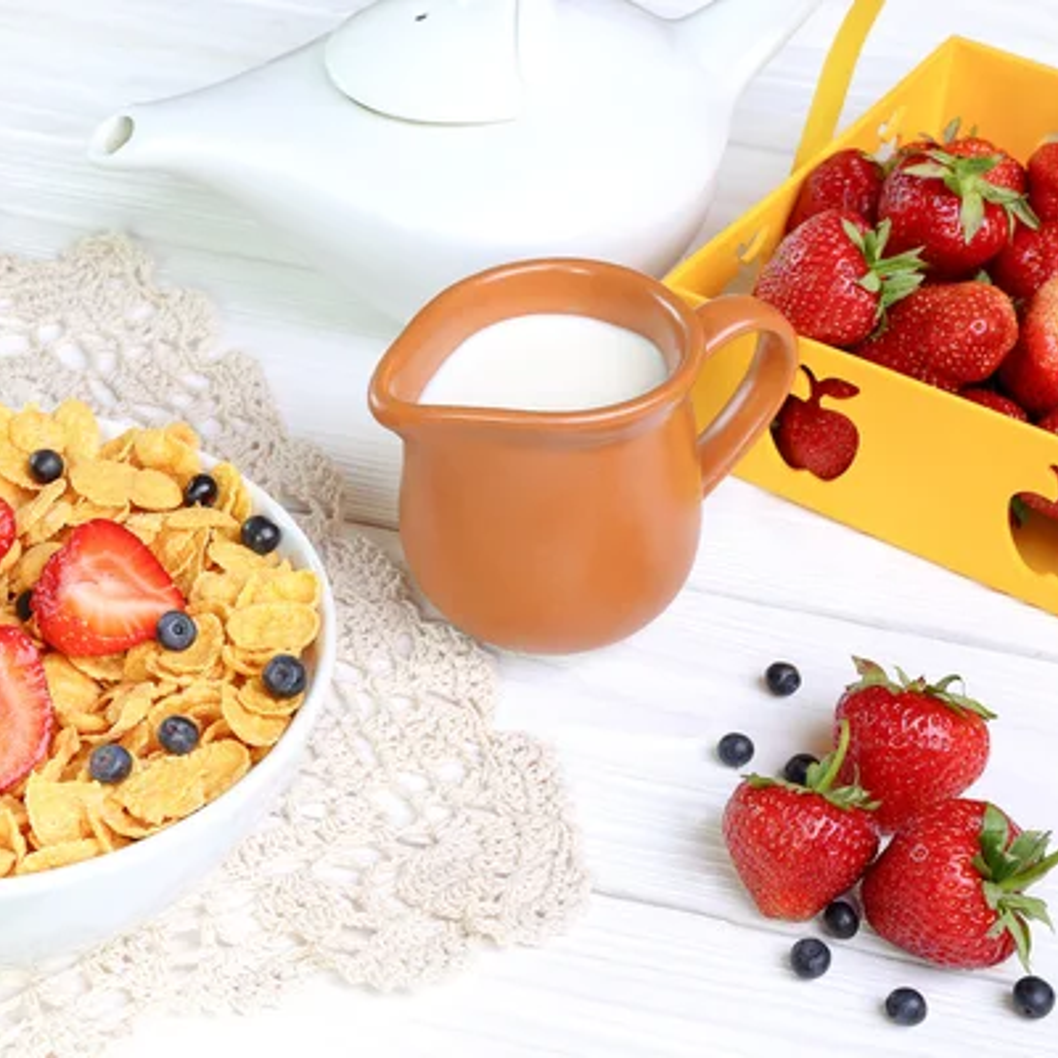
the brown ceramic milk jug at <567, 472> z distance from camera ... 783 millimeters
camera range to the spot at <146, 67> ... 1127 millimeters
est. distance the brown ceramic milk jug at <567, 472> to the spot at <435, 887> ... 114 millimeters
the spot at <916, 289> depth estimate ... 880 millimeters
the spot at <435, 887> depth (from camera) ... 775 millimeters
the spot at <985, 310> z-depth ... 856 millimeters
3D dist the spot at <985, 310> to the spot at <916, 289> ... 29 millimeters
